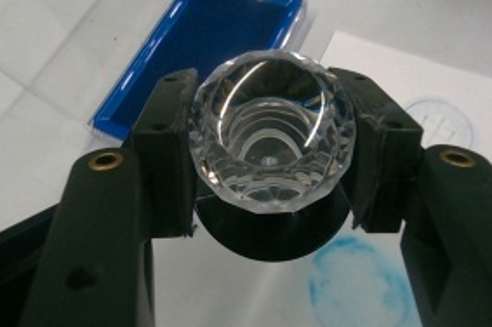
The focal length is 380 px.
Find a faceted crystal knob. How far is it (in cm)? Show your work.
Position in the image: (273, 129)
Endpoints: (272, 51), (272, 213)
Size in pixels = 213 - 51 = 162 px
Real size: about 4.1 cm
Distance from the camera = focal length * real size / size in pixels = 380 * 4.1 / 162 = 9.6 cm
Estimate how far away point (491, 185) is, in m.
0.070
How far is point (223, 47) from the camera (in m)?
0.236
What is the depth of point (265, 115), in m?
0.097
